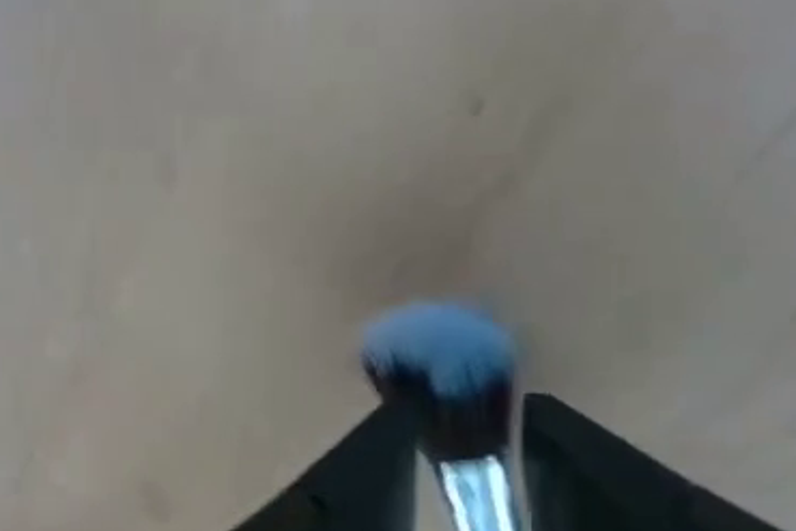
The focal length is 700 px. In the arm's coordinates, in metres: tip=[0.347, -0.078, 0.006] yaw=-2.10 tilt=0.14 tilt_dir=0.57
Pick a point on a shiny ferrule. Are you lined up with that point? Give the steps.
Shiny ferrule: pixel (474, 495)
Spot straight below the gripper: (448, 413)
Error right in the picture ≈ 0.005 m
Error up in the picture ≈ -0.014 m
Picture right, in the arm's axes = (cos(yaw), sin(yaw)) = (cos(-2.10), sin(-2.10)) = (-0.505, -0.863)
Picture up, in the arm's axes = (-sin(yaw), cos(yaw)) = (0.863, -0.505)
Move = error right · picture right + error up · picture up = 0.005 · (-0.505, -0.863) + (-0.014) · (0.863, -0.505) = (-0.015, 0.003) m
New position = tip + move = (0.347, -0.078) + (-0.015, 0.003) = (0.332, -0.075) m
Length of the move = √((-0.015)² + 0.003²) = 0.015 m
Lined up (within 0.02 m)? 0.015 < 0.02, so yes
